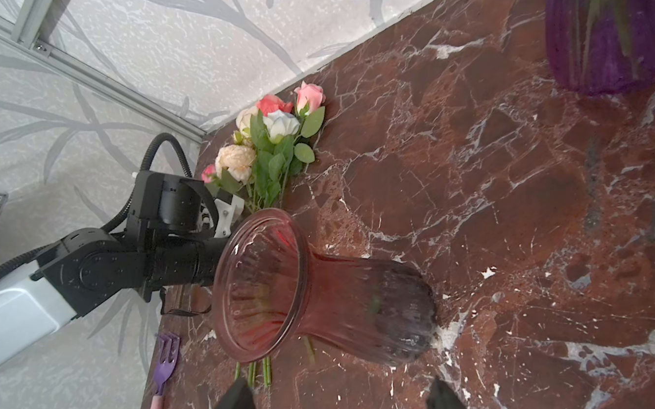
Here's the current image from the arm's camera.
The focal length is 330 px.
point (518, 125) depth estimate = 36.4cm.
sensor-to-point (145, 0) distance = 60.1cm.
lens-to-point (617, 103) distance = 30.9cm.
